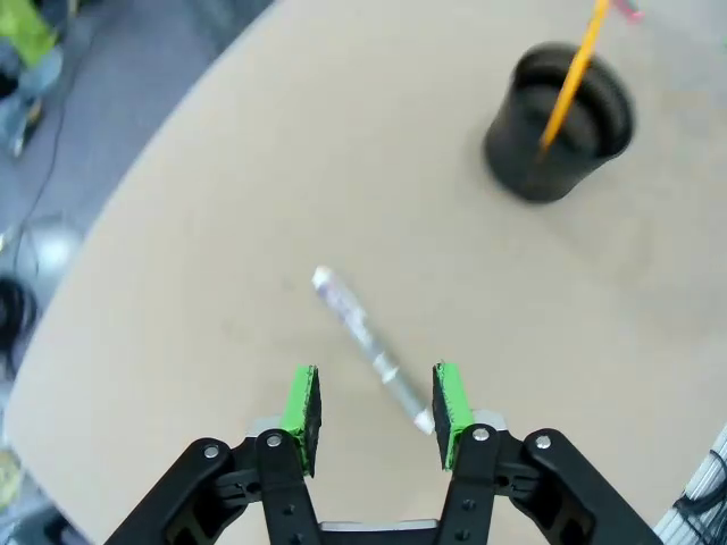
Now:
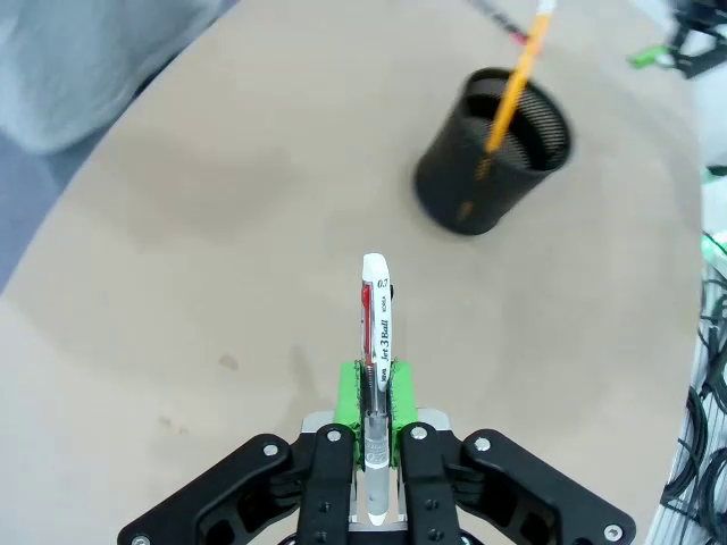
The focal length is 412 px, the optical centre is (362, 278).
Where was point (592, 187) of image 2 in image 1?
[678, 176]
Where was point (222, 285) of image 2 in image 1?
[289, 219]
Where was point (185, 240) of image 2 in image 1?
[263, 175]
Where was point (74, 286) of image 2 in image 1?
[165, 207]
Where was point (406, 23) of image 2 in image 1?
out of view
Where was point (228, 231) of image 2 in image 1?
[302, 171]
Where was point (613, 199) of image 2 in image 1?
[700, 193]
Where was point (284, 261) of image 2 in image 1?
[347, 205]
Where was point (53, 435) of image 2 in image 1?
[133, 328]
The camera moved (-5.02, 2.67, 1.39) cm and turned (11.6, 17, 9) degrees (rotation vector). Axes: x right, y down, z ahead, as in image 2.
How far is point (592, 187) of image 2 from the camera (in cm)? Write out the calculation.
Same point in image 1: (678, 176)
Lens distortion: too large to triangulate
Depth ≈ 34.6 cm
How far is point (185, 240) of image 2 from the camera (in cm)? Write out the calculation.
Same point in image 1: (263, 175)
Lens distortion: too large to triangulate
Depth ≈ 26.7 cm
